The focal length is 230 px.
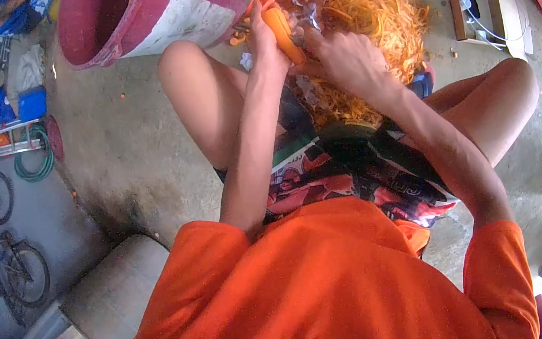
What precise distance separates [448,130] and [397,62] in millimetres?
426

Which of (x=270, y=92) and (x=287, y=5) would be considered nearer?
(x=270, y=92)

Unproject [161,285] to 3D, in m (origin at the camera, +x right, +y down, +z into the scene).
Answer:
(-0.142, 0.148, 0.242)

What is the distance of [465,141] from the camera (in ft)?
0.753

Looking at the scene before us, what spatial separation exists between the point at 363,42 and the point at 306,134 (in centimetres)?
49.7

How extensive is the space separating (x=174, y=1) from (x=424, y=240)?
694mm

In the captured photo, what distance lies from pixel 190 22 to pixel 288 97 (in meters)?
0.407

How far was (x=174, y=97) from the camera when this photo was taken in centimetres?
35.9

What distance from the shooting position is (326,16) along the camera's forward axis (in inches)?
21.98

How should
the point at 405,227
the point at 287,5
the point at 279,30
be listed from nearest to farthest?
the point at 279,30 < the point at 405,227 < the point at 287,5

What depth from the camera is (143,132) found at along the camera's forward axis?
1.002 metres

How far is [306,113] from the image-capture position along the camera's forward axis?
2.435ft

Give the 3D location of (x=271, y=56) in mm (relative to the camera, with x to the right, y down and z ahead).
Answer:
(-2, -166, 309)

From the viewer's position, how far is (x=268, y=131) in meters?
0.355

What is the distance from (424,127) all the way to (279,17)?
270 mm

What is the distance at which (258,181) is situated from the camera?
14.45 inches

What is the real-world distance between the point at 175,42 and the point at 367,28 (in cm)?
47.4

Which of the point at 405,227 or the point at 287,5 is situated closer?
the point at 405,227

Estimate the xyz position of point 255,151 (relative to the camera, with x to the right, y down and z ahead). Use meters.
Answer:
(-0.024, -0.028, 0.351)

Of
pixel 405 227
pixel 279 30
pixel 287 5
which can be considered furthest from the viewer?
pixel 287 5

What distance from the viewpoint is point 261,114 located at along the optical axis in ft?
1.111

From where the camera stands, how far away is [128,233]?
131.1 cm
